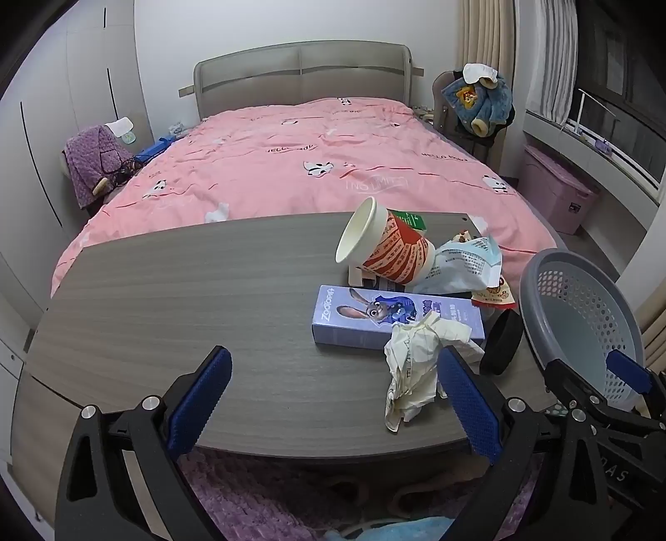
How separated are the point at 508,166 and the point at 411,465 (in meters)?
2.415

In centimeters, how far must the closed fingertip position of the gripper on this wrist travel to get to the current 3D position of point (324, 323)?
7.6

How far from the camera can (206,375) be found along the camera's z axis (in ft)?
0.269

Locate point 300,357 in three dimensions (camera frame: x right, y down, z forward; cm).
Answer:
(-3.0, 6.5, 22.0)

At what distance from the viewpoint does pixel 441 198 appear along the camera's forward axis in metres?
0.519

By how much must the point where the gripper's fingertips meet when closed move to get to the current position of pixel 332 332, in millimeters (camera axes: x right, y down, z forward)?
(-1, 5, 80)

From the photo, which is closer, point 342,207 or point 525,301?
point 525,301

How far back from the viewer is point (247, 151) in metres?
0.816

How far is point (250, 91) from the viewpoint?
1.621 meters

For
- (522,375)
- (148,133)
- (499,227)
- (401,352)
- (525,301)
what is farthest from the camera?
(148,133)

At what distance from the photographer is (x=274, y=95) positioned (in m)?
1.680

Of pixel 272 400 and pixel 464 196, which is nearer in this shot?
pixel 272 400

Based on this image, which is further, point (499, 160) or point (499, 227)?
point (499, 160)

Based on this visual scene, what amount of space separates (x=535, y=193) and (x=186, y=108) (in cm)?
319.9

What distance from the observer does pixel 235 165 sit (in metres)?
0.705

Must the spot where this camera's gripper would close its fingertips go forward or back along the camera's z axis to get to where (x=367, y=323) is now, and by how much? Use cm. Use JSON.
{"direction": "forward", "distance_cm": 7.4}

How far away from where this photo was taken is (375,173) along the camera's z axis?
560 mm

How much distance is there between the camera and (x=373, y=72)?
1.593m

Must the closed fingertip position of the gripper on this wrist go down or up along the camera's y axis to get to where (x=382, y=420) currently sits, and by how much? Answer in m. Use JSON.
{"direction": "down", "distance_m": 0.073}

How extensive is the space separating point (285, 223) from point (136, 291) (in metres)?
0.237

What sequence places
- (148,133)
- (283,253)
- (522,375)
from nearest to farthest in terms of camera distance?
(522,375) < (283,253) < (148,133)

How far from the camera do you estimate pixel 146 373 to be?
0.661 ft

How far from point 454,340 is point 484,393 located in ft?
0.303

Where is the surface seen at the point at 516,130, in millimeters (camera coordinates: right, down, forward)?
(1580, -1329, 1489)

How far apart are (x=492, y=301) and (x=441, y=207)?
1.148ft

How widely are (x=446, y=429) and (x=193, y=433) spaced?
18.5cm

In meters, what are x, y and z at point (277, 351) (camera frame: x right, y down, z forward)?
(-0.052, 0.061, 0.224)
